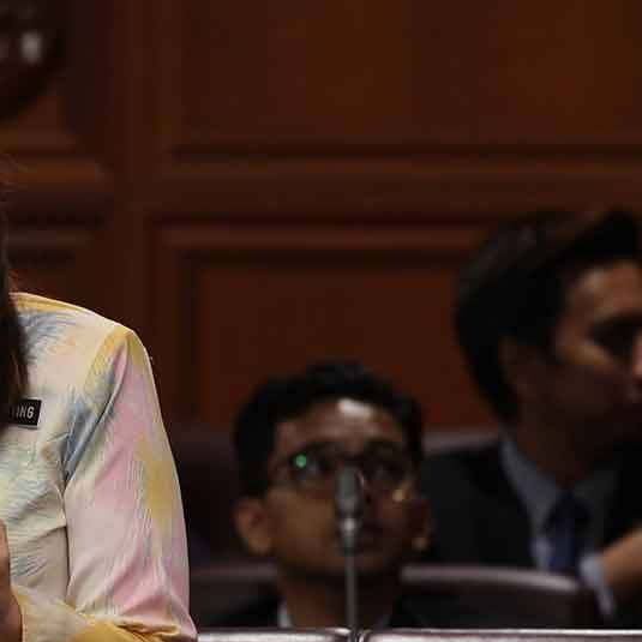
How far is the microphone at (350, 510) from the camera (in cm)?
771.6
